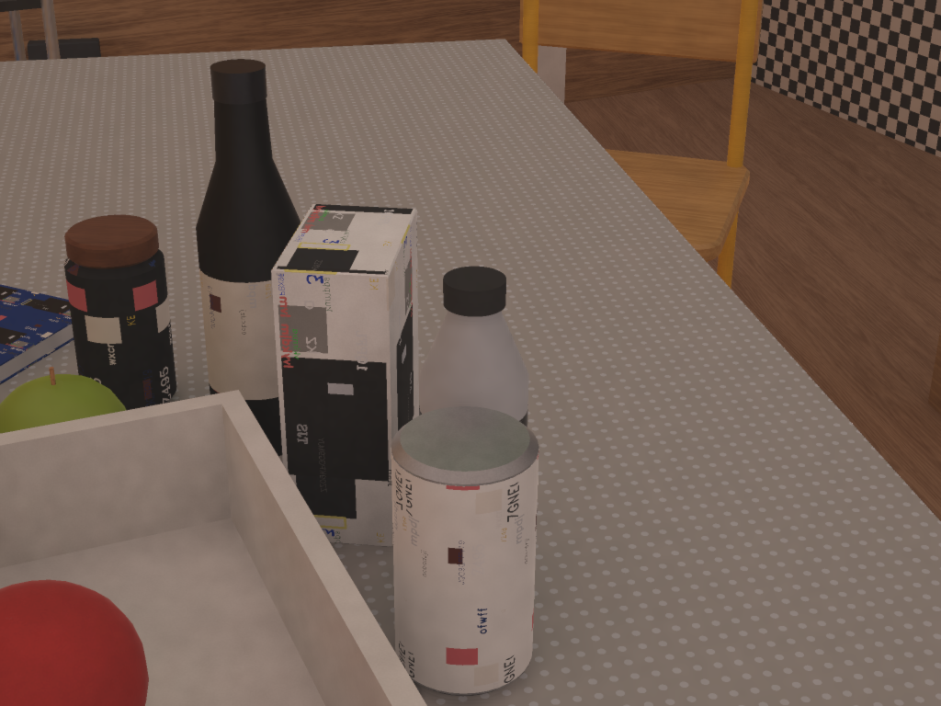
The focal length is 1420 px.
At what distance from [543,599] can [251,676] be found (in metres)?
0.155

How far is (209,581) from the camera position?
0.737 metres

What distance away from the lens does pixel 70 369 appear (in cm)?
95.7

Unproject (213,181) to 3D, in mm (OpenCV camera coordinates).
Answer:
(-144, -96, 796)

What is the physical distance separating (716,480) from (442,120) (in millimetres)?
718

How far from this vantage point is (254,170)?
78.9cm

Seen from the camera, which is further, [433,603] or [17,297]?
[17,297]

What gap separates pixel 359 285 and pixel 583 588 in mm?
196

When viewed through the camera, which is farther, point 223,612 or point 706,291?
point 706,291

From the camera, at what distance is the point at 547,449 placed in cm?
86.5

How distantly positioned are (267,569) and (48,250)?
0.521m

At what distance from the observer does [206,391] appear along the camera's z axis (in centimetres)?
93.0

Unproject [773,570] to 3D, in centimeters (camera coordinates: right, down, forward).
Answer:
(16.1, 11.5, 75.4)

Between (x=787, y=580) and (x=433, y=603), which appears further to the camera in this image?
(x=787, y=580)

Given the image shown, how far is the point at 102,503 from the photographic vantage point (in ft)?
2.475

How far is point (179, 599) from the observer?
2.370 ft

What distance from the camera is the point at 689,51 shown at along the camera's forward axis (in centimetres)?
245.7

